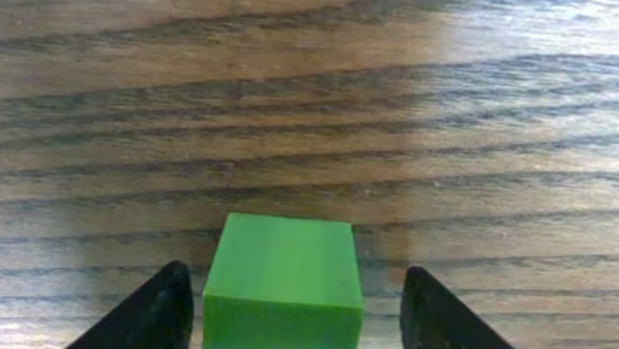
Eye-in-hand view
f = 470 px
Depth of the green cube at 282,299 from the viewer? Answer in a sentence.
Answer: Along the camera's viewing axis, the green cube at 282,299 is 75 millimeters out.
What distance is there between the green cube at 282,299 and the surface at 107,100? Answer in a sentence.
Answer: The estimated distance from the surface at 107,100 to the green cube at 282,299 is 51 millimeters.
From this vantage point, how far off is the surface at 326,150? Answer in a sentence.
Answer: The picture puts the surface at 326,150 at a depth of 93 millimeters.
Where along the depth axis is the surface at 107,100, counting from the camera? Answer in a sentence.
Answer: In this image, the depth of the surface at 107,100 is roughly 88 millimeters.
